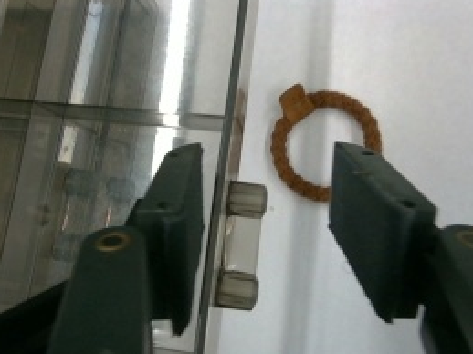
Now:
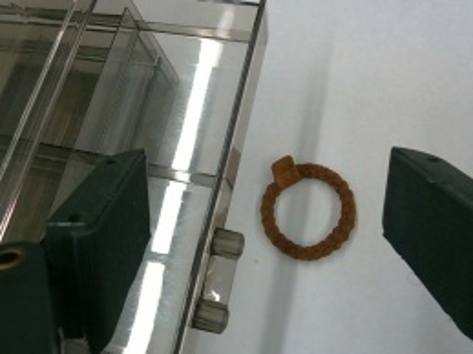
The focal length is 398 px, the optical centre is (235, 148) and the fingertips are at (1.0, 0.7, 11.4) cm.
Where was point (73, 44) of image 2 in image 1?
out of view
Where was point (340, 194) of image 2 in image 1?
[362, 122]
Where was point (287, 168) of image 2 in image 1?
[298, 99]
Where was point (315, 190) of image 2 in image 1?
[331, 121]
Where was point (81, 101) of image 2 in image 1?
[35, 42]
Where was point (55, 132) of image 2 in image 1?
[18, 83]
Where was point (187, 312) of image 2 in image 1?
[209, 289]
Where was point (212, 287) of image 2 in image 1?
[234, 254]
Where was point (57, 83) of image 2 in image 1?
out of view
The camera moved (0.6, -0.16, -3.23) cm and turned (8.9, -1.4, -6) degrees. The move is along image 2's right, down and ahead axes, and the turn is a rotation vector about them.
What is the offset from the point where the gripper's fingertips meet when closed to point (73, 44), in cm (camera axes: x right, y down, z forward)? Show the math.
Match in image 1: out of view, so can't triangulate
Depth by eye ≈ 16.0 cm
Right of the camera = (x − centre x) × depth ÷ focal length = (73 − 235) × 16.0 ÷ 398 = -6.5 cm
Down from the camera = (y − centre y) × depth ÷ focal length = (44 − 148) × 16.0 ÷ 398 = -4.2 cm
Offset = (right, down, depth) − fingertips = (-6.5, -4.2, 16.0) − (1.0, 0.7, 11.4) = (-7.5, -4.9, 4.6) cm
If I closed now, would that point be between the fingertips? no
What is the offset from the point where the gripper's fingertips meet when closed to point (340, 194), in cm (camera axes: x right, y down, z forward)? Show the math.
Match in image 1: (362, 122)
Lens distortion: small
Without the rotation = (362, 122) rotated by (-8.9, 1.4, 6) degrees = (372, 198)
Shift in x = 372 − 340 = 32 px
Pixels from centre = 372 − 235 = 137 px
Depth = (focal length × move right − pixels from centre × move ahead) ÷ shift = (398 × 0.6 − 137 × (-3.23)) ÷ 32 = (238.8 − (-442.51)) ÷ 32 = 681.31 ÷ 32 = 21.3 cm
Right of the camera = (x − centre x) × depth ÷ focal length = (340 − 235) × 21.3 ÷ 398 = 5.6 cm
Down from the camera = (y − centre y) × depth ÷ focal length = (194 − 148) × 21.3 ÷ 398 = 2.5 cm
Offset = (right, down, depth) − fingertips = (5.6, 2.5, 21.3) − (1.0, 0.7, 11.4) = (4.6, 1.8, 9.9) cm
If I closed now, would that point be between the fingertips? no
